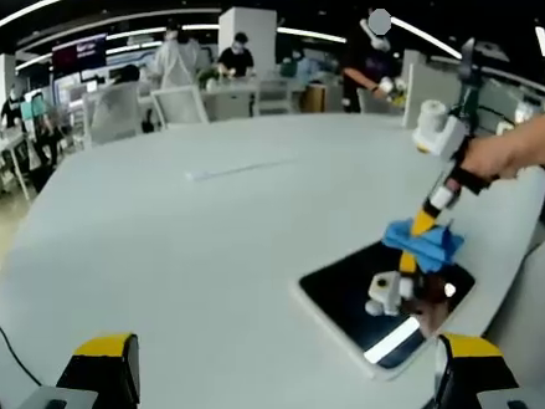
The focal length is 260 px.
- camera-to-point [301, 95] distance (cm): 425.2
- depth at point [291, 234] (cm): 40.7
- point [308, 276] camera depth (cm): 32.0
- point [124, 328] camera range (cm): 24.1
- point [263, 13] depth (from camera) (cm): 477.1
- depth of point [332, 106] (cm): 453.4
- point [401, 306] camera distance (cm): 27.1
